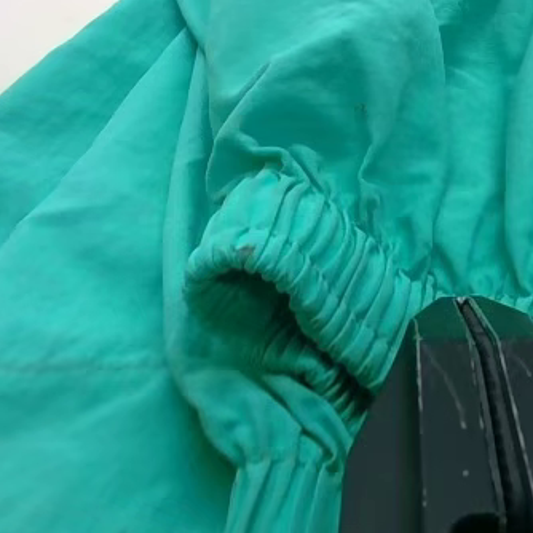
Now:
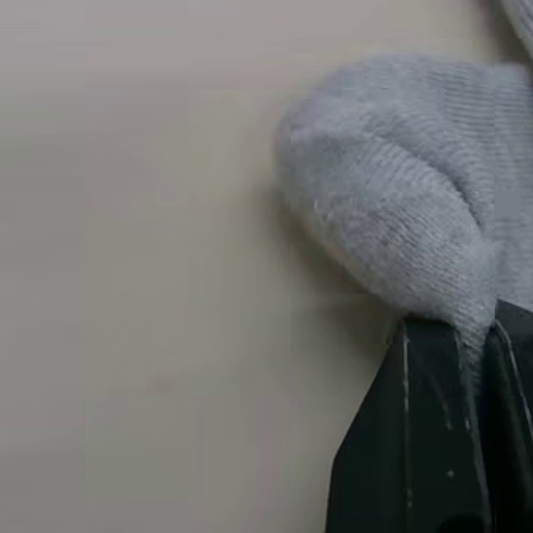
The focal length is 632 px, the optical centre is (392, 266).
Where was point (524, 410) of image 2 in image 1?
on the gripper
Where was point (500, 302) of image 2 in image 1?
on the gripper
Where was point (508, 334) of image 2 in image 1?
on the gripper
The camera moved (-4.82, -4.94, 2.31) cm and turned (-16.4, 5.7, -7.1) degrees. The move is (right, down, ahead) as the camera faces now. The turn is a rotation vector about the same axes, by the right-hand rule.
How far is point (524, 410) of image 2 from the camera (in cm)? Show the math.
Match in image 1: it moves with the camera, so can't triangulate
Depth by eye ~ 6.7 cm
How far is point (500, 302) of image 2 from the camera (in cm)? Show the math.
Match in image 1: it moves with the camera, so can't triangulate
Depth by eye ~ 8.4 cm
